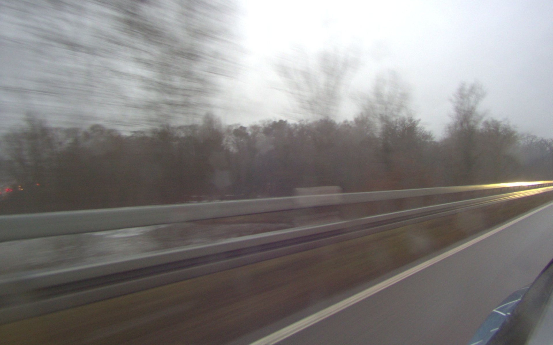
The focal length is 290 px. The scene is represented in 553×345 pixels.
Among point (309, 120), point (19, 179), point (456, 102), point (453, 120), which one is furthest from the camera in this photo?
point (456, 102)

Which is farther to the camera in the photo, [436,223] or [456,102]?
[456,102]

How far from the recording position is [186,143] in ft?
23.3

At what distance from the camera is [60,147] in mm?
4963

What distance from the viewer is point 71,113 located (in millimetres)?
6078

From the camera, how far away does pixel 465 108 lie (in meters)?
20.5

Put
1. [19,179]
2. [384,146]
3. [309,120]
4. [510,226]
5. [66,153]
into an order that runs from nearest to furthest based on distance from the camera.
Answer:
[19,179], [66,153], [510,226], [309,120], [384,146]

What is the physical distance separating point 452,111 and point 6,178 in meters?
29.3

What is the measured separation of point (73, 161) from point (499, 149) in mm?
32505

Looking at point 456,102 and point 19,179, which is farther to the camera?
point 456,102

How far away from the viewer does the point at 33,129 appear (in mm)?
4814

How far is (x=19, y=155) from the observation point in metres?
4.75

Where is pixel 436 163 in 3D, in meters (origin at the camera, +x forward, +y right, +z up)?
(22.43, 12.82, 0.42)

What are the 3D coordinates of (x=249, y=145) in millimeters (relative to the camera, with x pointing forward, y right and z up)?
(72068, -5798, 5633)

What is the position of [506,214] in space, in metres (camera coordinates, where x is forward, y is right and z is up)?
(10.19, 8.33, -1.56)

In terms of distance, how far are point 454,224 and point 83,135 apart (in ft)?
32.4

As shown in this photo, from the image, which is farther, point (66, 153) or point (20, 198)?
point (66, 153)

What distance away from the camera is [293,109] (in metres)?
13.4

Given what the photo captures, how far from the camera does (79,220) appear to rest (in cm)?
593

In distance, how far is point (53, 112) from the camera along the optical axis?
5.46 m

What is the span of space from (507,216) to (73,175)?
1264 centimetres

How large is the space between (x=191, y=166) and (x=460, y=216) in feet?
29.5

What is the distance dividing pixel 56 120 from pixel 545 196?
25.5 meters
